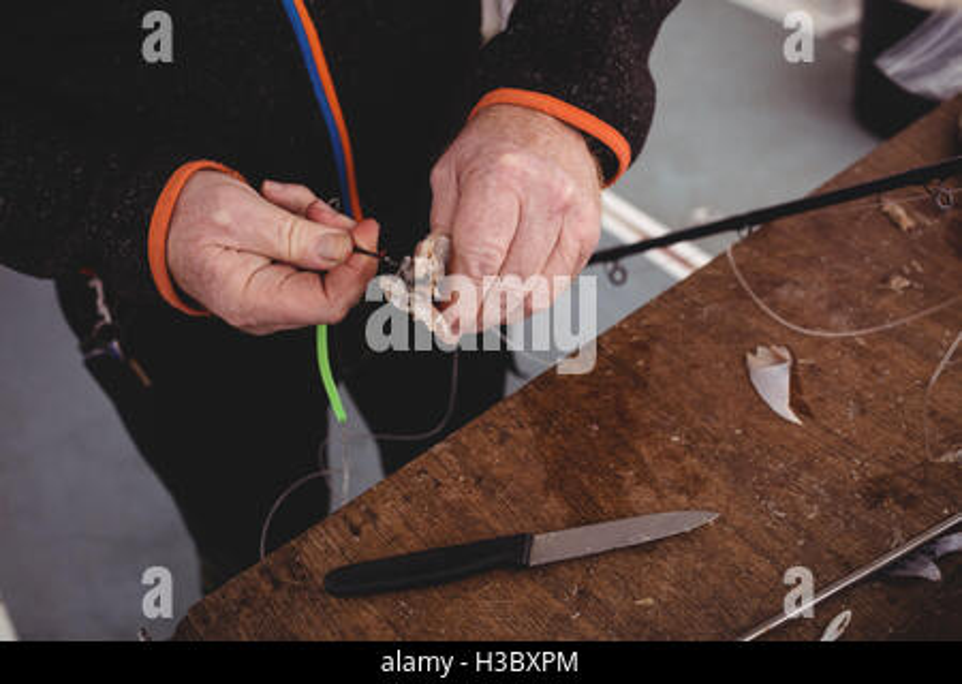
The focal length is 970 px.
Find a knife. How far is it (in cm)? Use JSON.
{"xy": [509, 554], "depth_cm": 50.4}
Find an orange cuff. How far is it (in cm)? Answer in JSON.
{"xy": [565, 116], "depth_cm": 53.8}
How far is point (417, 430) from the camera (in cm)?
76.2
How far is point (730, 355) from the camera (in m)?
0.59
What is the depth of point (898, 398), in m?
0.56
